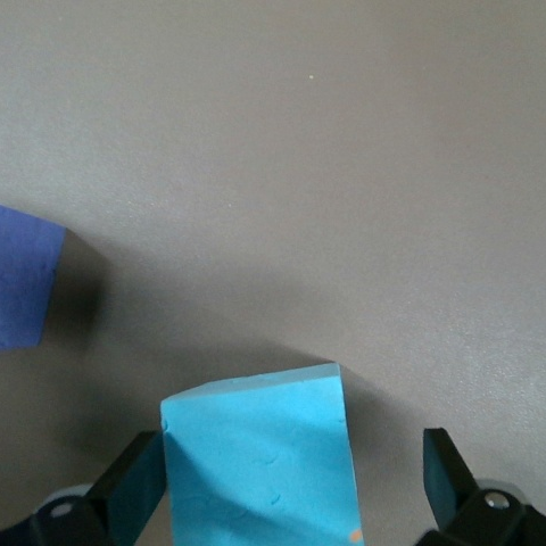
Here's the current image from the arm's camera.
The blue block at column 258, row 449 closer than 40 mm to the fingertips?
yes
